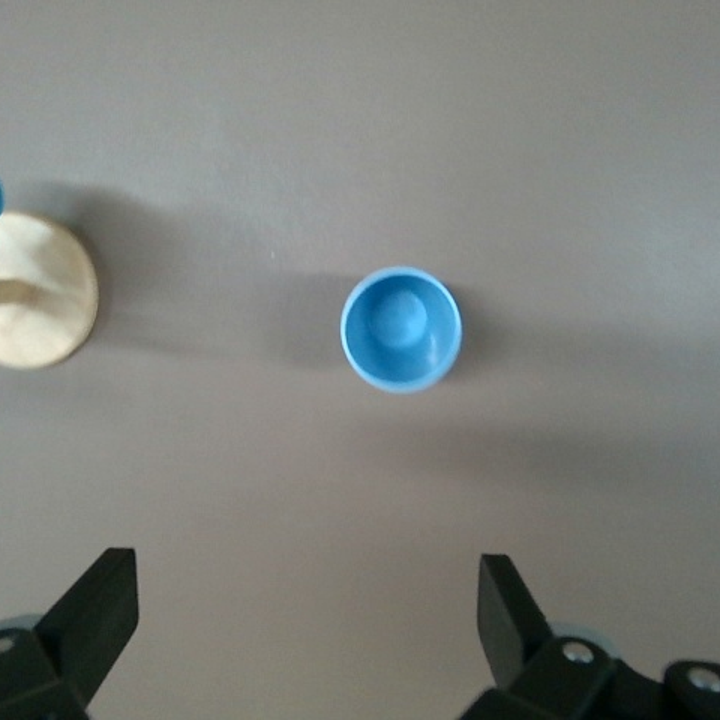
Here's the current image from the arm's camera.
Q: The mug stand near (x=44, y=318), relative to the gripper: left side or right side? Format: JSON
A: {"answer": "left"}
Q: Relative to the claw's center line in the wrist camera, how far up or down is the mug stand near (x=44, y=318), in millimetres? Format: JSON Use signs: + is down.
A: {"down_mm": -74}
Q: How far forward until the jaws are level with the mug stand near (x=44, y=318), in millimetres? Format: JSON
A: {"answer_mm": 326}
